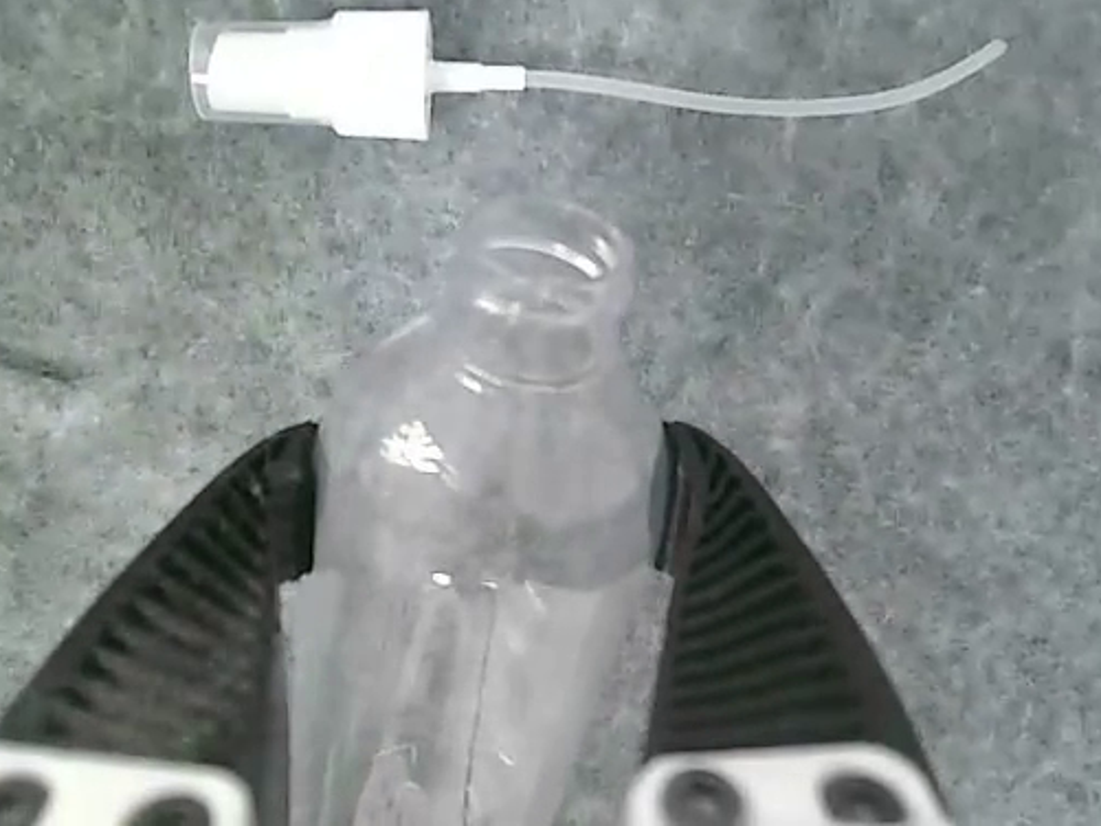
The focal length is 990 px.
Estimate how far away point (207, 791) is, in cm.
7.1
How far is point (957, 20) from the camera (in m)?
0.204
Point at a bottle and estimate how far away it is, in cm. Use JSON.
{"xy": [462, 607], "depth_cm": 14.0}
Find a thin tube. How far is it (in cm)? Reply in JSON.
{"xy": [539, 80], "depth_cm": 20.1}
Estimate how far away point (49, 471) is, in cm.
20.4
